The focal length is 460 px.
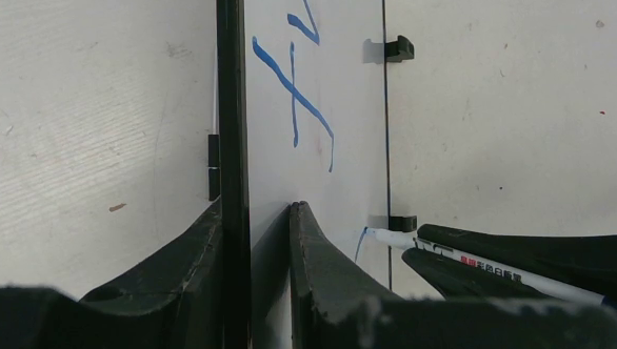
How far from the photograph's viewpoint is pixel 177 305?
65 mm

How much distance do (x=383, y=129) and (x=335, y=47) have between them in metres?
0.188

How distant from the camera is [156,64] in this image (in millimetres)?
345

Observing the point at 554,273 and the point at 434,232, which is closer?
the point at 554,273

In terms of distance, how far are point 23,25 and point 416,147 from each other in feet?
1.110

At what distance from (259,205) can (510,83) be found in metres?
0.421

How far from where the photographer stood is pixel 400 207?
424 millimetres

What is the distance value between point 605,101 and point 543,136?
0.318 ft

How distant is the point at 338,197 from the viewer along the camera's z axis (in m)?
0.218

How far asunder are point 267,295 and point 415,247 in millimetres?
202

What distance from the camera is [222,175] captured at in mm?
111

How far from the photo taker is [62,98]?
0.321m

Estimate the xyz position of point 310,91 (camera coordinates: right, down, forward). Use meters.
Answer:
(0.000, -0.032, 0.174)

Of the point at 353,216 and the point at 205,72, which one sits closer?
the point at 353,216

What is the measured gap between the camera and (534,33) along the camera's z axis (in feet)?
1.569

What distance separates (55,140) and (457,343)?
0.350 m

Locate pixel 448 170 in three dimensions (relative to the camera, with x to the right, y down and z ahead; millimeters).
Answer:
(132, -4, 442)

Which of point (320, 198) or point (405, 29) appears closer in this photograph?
point (320, 198)

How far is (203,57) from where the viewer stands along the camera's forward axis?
0.357 m

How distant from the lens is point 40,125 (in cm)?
31.6

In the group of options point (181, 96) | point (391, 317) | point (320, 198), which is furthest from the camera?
point (181, 96)

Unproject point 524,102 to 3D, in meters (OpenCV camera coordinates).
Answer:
(0.219, -0.074, 0.475)

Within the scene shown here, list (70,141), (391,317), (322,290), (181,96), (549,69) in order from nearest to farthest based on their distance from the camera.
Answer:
(391,317) < (322,290) < (70,141) < (181,96) < (549,69)
